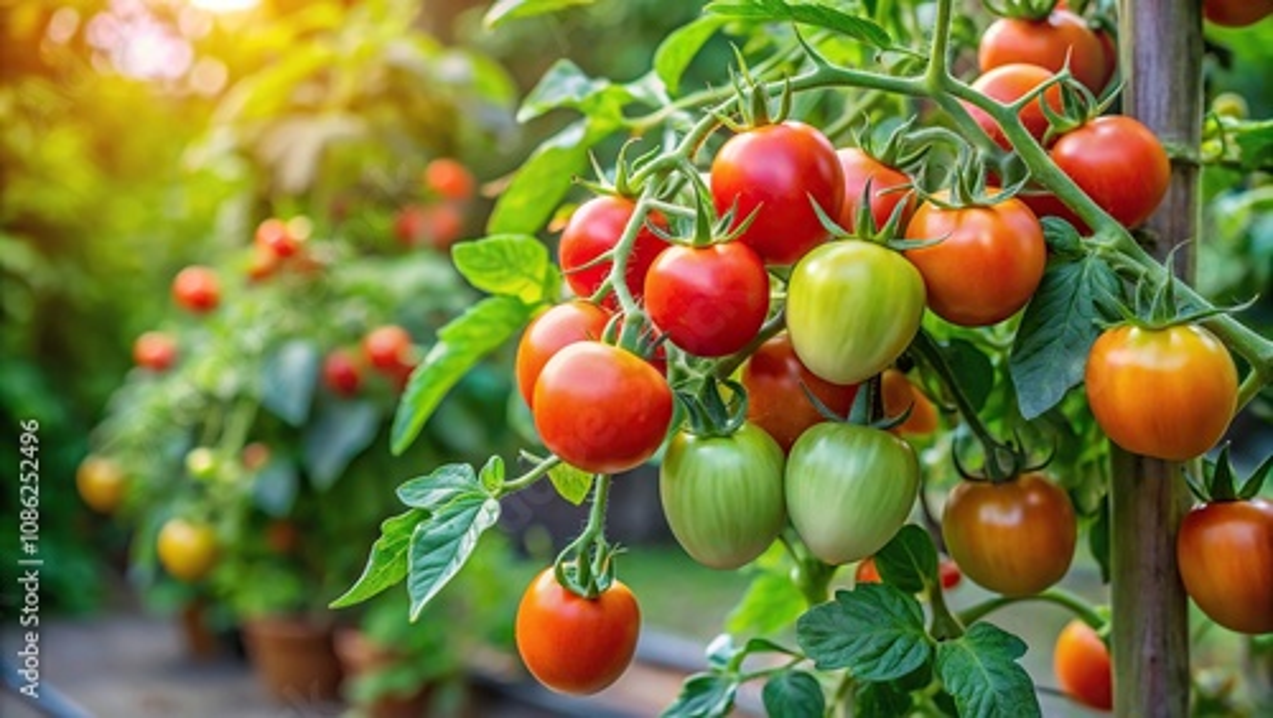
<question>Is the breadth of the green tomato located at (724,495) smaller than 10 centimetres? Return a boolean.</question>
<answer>true</answer>
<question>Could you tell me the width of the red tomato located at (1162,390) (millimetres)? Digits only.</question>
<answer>59</answer>
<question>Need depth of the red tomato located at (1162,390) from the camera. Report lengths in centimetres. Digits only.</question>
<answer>76.8</answer>
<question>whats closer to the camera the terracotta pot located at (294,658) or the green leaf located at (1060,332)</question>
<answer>green leaf</answer>
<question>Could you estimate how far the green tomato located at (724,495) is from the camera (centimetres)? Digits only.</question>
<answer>77.1</answer>
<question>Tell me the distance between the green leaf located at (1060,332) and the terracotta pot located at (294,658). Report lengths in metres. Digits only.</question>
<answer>1.991</answer>
